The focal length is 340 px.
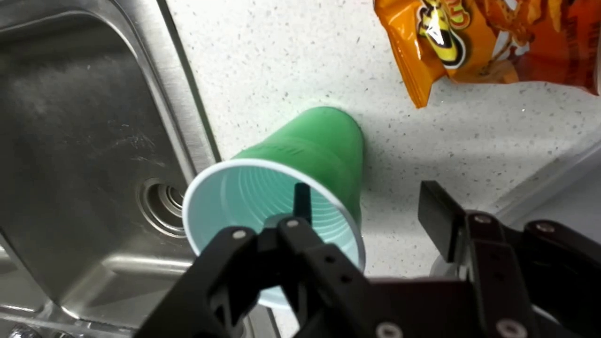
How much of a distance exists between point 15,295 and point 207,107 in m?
0.655

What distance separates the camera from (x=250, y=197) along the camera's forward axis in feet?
0.680

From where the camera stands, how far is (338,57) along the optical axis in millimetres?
227

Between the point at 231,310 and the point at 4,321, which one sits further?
the point at 4,321

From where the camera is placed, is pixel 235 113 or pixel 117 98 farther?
pixel 117 98

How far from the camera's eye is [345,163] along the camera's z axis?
0.179 m

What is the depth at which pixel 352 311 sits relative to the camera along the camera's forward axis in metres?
0.075

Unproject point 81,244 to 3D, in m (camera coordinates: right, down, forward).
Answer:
(-0.369, 0.125, 0.577)

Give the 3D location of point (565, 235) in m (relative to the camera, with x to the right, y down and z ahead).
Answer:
(0.086, 0.022, 0.113)

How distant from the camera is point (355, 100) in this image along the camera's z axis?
237mm

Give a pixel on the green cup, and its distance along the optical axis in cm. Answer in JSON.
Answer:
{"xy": [328, 136], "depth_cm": 19.0}

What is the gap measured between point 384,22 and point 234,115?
0.134 meters

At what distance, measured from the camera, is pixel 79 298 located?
1.924 ft

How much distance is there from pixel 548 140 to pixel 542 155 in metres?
0.011

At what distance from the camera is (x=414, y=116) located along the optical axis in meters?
0.230

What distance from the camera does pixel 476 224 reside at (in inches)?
4.83

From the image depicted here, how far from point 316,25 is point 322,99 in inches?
1.93

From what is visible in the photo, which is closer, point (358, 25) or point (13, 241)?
point (358, 25)
